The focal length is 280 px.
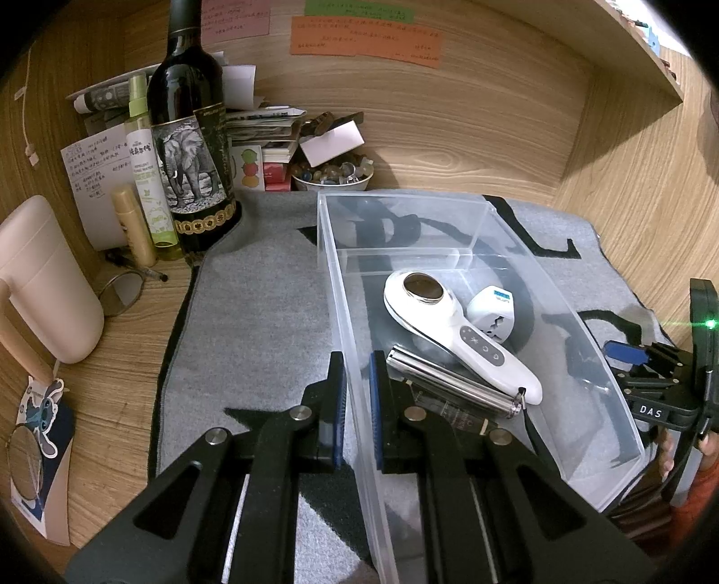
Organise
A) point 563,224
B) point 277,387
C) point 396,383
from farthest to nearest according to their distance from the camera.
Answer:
point 563,224, point 277,387, point 396,383

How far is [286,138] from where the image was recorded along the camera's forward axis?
0.252 m

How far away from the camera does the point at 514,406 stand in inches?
6.20

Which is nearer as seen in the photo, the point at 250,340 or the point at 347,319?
the point at 347,319

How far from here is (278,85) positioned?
28.8cm

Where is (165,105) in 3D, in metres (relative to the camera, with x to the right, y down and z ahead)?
(-0.153, -0.145, 0.138)

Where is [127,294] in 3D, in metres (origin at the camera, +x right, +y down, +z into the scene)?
(-0.256, 0.005, 0.224)

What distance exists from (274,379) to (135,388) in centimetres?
12.7

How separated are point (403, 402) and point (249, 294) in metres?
0.182

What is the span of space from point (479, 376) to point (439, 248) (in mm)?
135

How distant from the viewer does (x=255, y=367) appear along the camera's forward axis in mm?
182

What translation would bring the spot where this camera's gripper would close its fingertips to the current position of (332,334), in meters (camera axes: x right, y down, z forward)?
(-0.020, -0.003, 0.068)

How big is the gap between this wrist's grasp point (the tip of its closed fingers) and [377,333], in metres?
0.083

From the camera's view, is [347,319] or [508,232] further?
[508,232]

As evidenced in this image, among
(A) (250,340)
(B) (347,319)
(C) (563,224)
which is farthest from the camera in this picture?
(C) (563,224)

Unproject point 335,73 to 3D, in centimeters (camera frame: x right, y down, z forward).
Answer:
(-3.3, -29.5, 28.9)

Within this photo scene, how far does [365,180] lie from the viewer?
32.1 centimetres

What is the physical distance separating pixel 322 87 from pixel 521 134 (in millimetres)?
343

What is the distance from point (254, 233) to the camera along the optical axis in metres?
0.269

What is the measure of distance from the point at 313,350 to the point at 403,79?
371mm

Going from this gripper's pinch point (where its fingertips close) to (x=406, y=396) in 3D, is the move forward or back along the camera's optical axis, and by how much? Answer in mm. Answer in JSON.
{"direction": "back", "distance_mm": 41}

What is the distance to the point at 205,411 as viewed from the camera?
0.502ft

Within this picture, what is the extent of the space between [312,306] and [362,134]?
281 millimetres

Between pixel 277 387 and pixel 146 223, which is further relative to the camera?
pixel 146 223

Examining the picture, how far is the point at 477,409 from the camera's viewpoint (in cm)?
16.6

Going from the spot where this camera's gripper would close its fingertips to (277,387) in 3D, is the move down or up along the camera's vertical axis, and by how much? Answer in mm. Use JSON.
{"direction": "down", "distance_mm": 31}

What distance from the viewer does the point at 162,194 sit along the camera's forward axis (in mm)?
212
